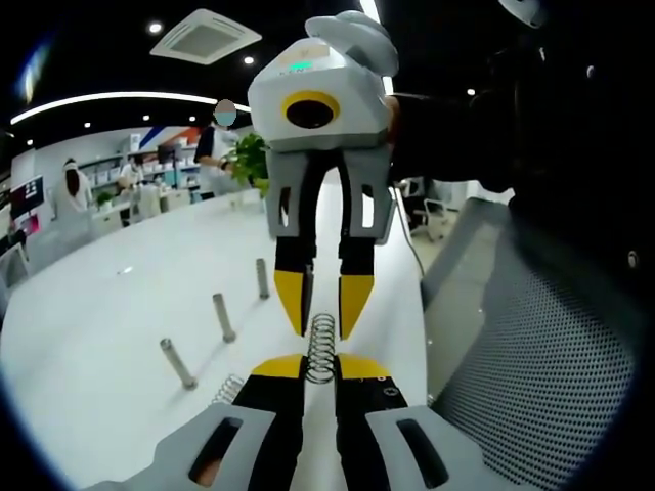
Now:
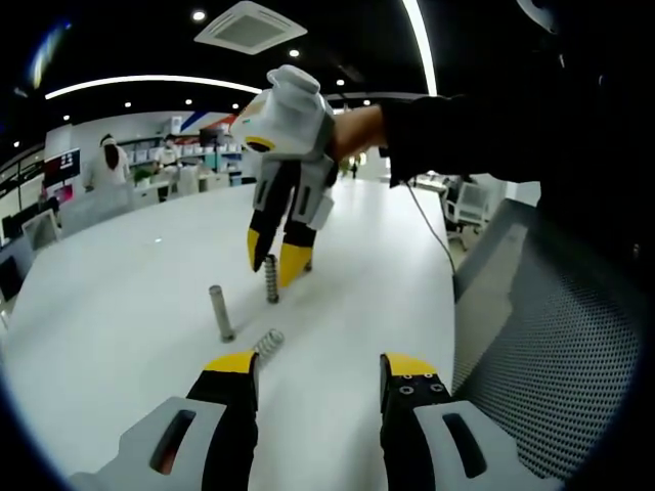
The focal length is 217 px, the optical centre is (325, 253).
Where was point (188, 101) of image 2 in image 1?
[146, 117]
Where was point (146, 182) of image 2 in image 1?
[108, 205]
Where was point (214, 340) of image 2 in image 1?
[179, 386]
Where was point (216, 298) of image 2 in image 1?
[169, 351]
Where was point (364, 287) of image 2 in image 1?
[325, 310]
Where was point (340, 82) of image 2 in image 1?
hidden
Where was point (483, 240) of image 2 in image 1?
[452, 241]
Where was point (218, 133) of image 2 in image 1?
[175, 148]
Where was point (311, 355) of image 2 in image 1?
hidden
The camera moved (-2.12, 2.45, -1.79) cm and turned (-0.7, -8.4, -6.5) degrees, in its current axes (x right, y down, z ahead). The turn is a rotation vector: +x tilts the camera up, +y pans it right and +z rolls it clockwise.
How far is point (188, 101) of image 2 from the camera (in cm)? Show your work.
Match in image 1: (146, 117)
Lens distortion: too large to triangulate
Estimated depth: about 317.9 cm
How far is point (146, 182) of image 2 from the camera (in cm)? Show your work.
Match in image 1: (108, 205)
Lens distortion: too large to triangulate
Estimated depth: about 221.2 cm
